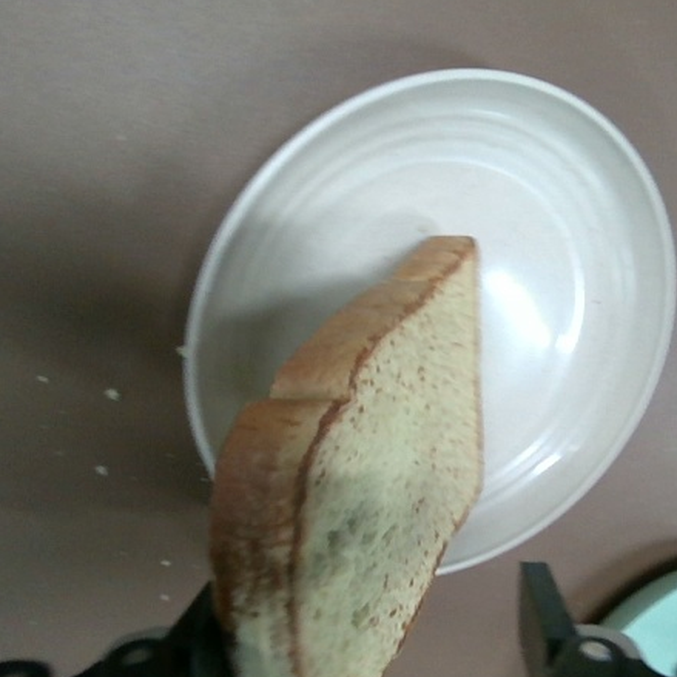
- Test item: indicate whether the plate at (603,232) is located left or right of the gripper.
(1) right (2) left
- (1) right
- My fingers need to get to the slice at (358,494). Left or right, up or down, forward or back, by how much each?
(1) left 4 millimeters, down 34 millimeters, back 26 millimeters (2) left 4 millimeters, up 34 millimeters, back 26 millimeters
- (2) left 4 millimeters, up 34 millimeters, back 26 millimeters
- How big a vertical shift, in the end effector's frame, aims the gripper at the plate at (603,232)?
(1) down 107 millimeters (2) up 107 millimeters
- (2) up 107 millimeters
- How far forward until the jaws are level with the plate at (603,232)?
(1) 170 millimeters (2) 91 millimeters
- (2) 91 millimeters
